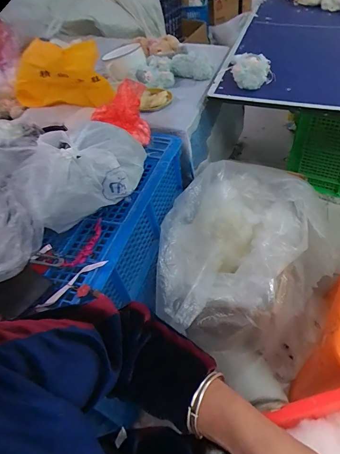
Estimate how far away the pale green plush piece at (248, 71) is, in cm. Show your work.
Opposite edges: (230, 71), (271, 71)
True size ≈ 12.8 cm
Size in the image = 271 − 230 = 41 px
Focal length ≈ 300 px
Depth = focal length × true size / size in the image = 300 × 12.8 / 41 = 93.7 cm
